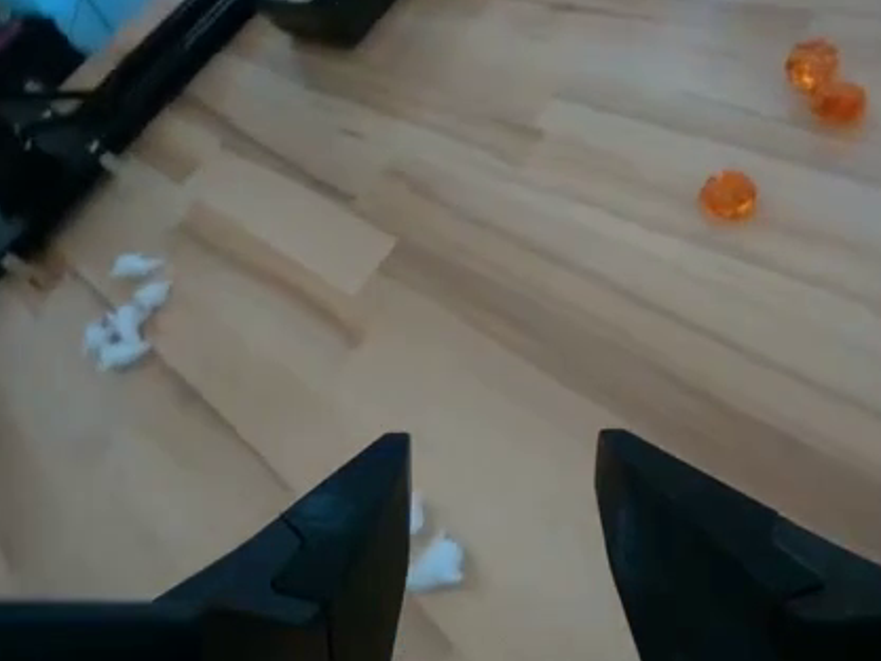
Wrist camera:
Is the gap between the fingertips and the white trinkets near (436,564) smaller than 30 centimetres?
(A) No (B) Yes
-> B
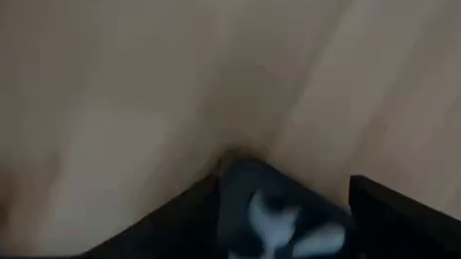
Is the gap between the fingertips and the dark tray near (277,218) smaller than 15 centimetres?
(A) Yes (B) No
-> A
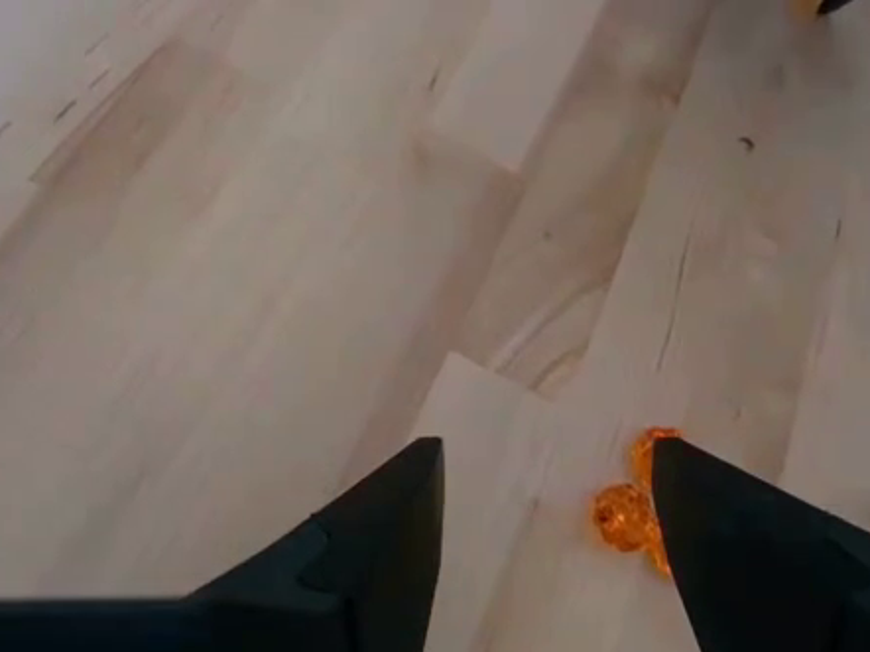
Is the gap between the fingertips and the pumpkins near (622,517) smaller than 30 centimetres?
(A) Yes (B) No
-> A
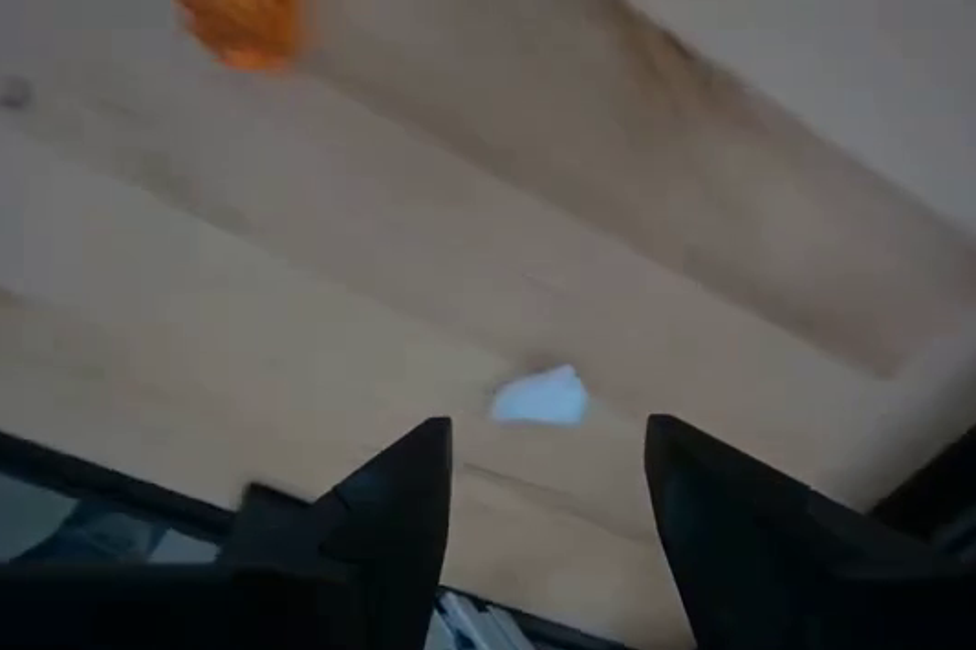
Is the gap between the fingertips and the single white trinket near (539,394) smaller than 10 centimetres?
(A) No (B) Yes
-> B
